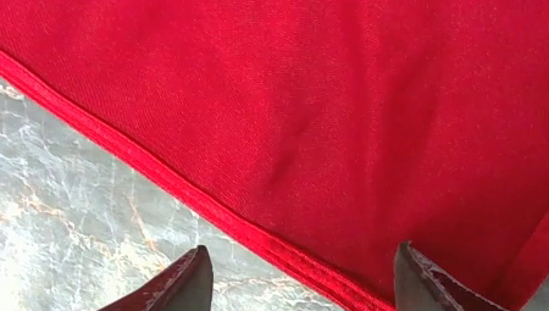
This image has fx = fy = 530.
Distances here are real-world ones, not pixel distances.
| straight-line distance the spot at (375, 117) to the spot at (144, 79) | 82 mm |
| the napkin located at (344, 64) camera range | 149 mm |
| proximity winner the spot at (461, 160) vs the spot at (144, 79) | the spot at (461, 160) |
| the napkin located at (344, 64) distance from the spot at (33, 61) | 126 mm |
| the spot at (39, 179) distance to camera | 220 mm |
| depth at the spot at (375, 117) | 147 mm |
